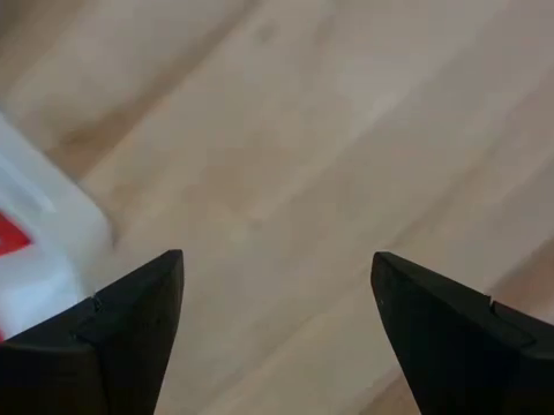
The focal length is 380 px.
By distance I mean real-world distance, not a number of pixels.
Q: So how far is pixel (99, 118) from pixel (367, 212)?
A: They're about 0.167 meters apart.
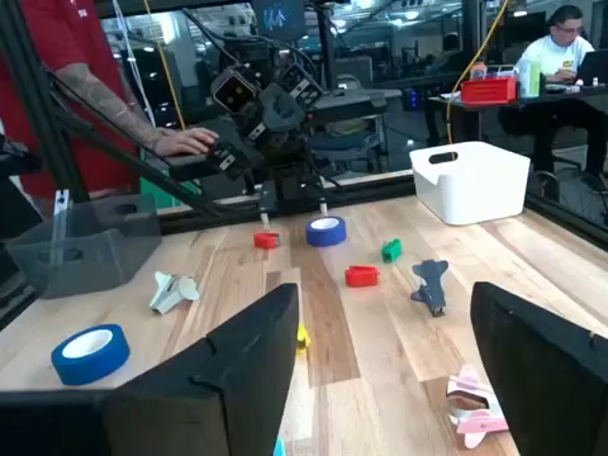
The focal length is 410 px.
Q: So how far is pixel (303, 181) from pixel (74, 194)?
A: They're about 0.389 meters apart.
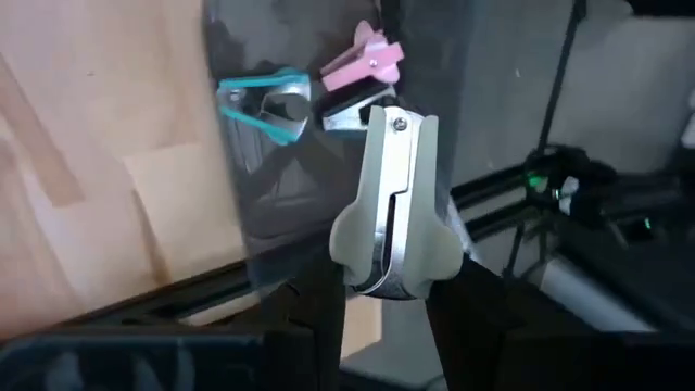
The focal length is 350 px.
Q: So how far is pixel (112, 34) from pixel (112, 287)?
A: They're about 0.176 meters apart.
